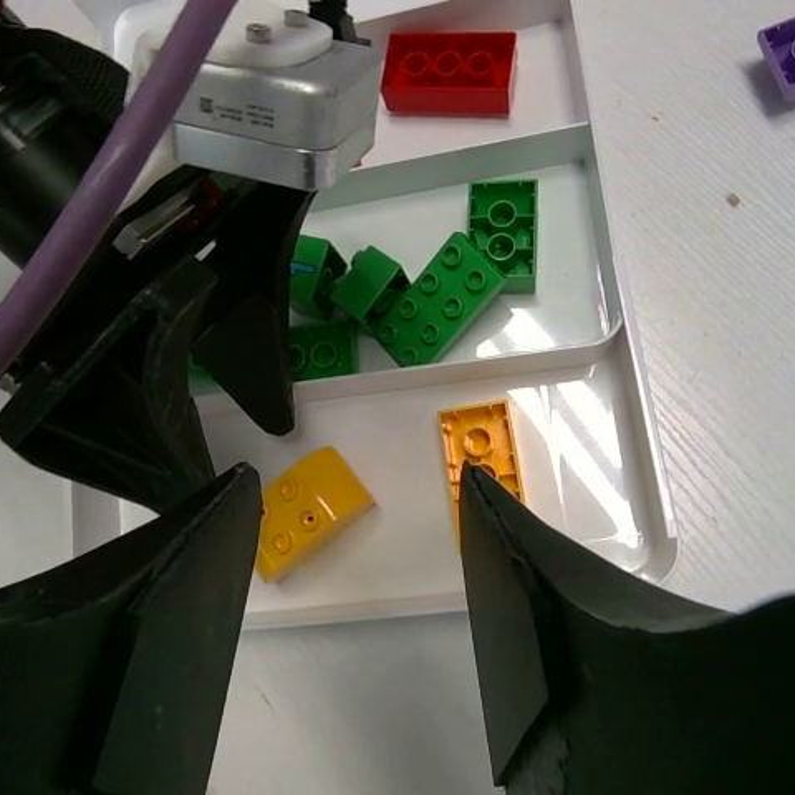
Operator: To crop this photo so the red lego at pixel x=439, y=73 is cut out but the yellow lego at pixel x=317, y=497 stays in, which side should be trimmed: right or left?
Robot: right
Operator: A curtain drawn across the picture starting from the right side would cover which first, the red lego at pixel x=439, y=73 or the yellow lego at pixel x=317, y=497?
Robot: the red lego
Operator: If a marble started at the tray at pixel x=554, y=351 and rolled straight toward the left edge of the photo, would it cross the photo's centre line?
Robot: yes
